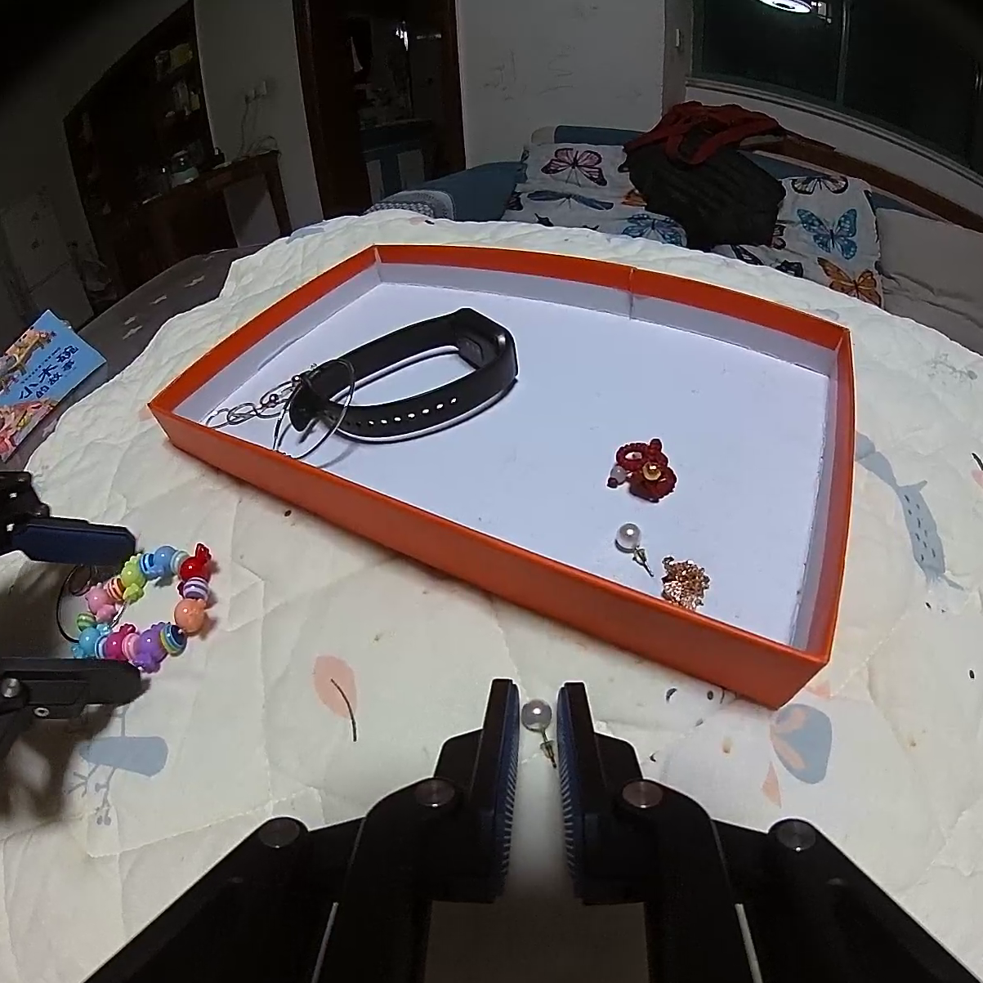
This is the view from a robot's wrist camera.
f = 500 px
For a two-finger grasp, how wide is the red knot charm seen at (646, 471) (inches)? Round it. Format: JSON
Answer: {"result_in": 1}
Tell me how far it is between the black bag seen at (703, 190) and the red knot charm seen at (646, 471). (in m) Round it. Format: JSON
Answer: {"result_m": 1.48}
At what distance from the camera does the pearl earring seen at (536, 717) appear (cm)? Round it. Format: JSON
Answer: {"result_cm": 12}
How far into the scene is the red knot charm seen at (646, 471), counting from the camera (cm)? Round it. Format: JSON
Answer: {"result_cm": 16}
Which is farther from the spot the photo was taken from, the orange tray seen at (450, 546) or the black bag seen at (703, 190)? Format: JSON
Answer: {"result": "black bag"}
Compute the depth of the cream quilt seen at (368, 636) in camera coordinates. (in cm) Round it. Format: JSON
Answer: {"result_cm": 14}
